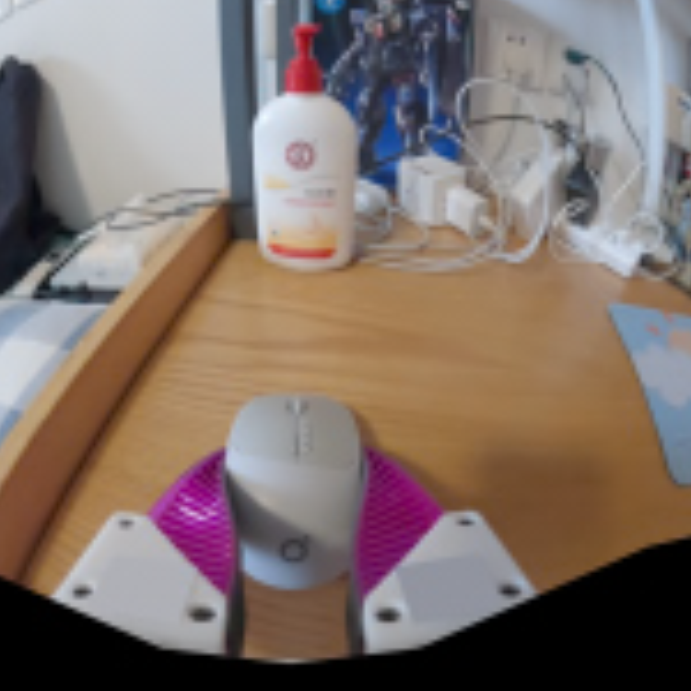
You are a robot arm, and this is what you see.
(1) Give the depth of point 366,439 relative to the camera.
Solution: Around 22.9 centimetres.
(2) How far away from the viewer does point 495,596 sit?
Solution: Its depth is about 7.1 centimetres.
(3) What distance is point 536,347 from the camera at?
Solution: It's roughly 29.2 centimetres from the lens.
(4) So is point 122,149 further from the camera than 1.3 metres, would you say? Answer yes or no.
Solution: No.
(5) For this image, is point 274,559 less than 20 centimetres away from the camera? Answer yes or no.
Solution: Yes.
